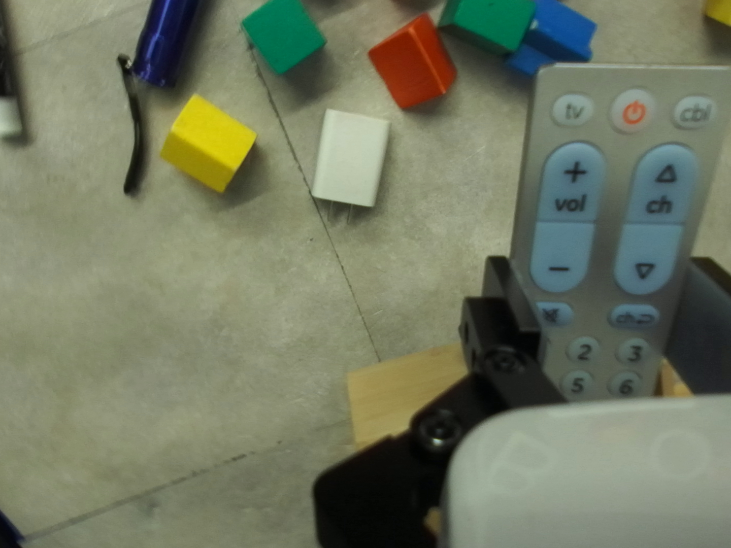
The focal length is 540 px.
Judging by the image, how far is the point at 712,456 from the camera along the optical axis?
7.1cm

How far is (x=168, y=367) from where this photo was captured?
38.4 cm

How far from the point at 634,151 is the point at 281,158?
243 mm

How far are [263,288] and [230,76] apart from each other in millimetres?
136

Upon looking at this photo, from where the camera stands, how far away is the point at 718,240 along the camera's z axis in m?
0.400

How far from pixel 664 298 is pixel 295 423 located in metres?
0.315

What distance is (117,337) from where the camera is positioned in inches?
14.63

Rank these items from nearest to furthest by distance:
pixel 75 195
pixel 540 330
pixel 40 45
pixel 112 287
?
pixel 540 330 < pixel 40 45 < pixel 75 195 < pixel 112 287

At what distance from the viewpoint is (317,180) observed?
1.072 ft

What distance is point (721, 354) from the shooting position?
0.432 ft

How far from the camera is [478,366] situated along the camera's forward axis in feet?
0.378

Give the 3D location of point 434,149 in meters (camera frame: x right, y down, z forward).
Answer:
(0.045, -0.081, 0.351)

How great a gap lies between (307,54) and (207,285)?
0.166m

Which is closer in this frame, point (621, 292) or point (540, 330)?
point (540, 330)

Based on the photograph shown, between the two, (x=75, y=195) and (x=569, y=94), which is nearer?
(x=569, y=94)

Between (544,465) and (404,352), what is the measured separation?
33.2cm

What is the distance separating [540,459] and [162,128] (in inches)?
12.35

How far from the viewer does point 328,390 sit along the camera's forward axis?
406mm

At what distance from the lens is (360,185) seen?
0.329 meters

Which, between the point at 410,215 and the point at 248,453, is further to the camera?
the point at 248,453

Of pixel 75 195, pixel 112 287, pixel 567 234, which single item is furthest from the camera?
pixel 112 287

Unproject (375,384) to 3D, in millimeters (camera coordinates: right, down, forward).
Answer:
(6, 60, 294)

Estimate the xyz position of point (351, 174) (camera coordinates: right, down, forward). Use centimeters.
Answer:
(-0.9, -6.0, 32.6)
